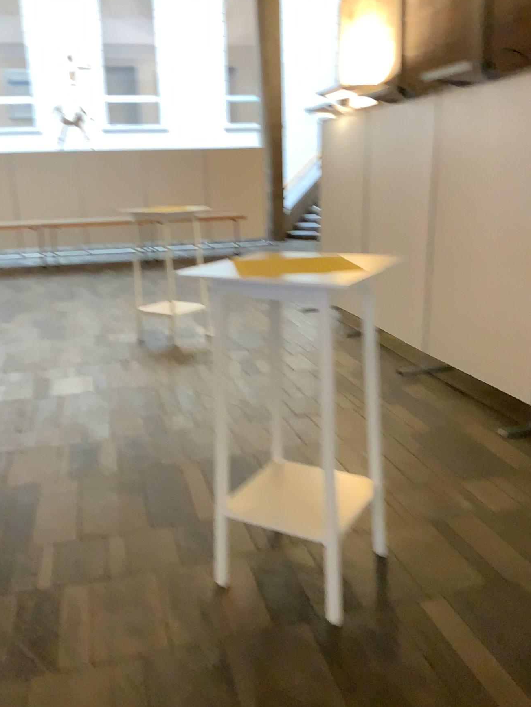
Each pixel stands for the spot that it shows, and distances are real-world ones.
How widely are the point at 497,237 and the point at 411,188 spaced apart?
1.13 metres

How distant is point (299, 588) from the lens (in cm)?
240

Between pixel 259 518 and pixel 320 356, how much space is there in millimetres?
652

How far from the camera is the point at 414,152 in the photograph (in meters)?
4.72

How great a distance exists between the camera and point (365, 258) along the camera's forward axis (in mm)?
2181

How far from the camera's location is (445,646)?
2.09 metres

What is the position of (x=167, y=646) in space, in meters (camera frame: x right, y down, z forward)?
(-0.32, 0.96, 2.12)

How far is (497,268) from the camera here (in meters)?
3.91

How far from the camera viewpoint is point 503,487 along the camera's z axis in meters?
3.11

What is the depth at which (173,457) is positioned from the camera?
355 centimetres

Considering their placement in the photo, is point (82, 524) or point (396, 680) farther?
point (82, 524)

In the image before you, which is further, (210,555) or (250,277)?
(210,555)

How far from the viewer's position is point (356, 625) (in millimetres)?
2194

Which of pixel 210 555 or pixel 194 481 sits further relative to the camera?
pixel 194 481

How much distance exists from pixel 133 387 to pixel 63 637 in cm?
265

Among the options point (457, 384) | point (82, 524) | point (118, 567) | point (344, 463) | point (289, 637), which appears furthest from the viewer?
point (457, 384)

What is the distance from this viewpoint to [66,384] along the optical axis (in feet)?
15.7

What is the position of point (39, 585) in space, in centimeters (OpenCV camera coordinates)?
(-86, 88, 246)

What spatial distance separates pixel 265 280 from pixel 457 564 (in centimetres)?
137

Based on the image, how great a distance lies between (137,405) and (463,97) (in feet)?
9.48

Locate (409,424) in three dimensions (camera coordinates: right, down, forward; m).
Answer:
(0.86, 0.42, 3.91)

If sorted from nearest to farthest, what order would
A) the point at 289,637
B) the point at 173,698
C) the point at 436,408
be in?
the point at 173,698 < the point at 289,637 < the point at 436,408

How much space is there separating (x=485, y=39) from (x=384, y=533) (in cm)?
339
